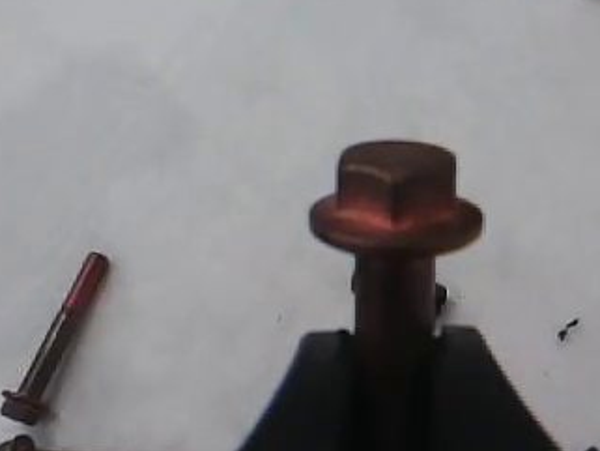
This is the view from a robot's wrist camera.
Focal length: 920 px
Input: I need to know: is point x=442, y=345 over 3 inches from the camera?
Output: yes
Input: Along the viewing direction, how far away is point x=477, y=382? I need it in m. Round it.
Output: around 0.09 metres
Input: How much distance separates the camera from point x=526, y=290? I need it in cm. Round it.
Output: around 35 centimetres
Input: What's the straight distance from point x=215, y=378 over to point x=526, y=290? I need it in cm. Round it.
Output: around 13 centimetres
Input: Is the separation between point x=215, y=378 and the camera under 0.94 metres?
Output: yes
